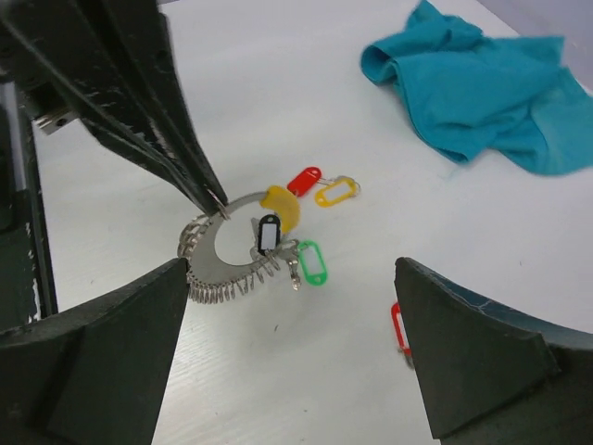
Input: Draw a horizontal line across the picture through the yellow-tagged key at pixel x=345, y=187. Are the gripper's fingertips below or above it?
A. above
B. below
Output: B. below
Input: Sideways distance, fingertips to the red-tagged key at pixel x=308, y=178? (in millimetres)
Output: right: 16 mm
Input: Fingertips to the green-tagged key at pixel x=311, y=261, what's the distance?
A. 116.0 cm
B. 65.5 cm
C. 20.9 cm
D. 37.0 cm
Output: C. 20.9 cm
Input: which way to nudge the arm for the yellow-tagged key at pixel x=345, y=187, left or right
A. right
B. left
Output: A. right
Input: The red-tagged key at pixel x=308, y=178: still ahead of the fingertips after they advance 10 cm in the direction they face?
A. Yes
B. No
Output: A. Yes
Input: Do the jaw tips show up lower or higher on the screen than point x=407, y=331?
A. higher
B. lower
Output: A. higher
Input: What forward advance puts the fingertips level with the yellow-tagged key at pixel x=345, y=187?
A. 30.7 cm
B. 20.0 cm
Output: B. 20.0 cm
